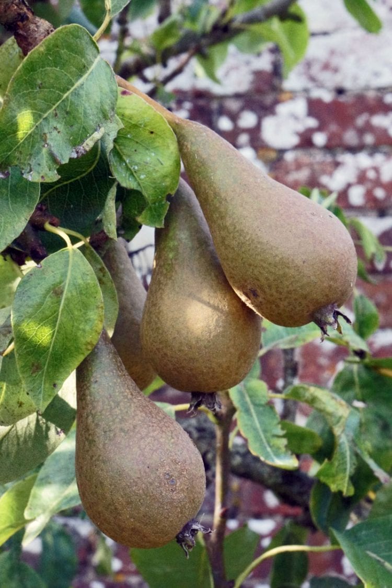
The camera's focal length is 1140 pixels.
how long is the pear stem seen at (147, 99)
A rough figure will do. I make the pear stem seen at (147, 99) about 37mm.
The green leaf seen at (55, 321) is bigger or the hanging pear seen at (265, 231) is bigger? That's the hanging pear.
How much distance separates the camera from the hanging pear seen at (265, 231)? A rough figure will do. The hanging pear seen at (265, 231) sits about 525mm away.
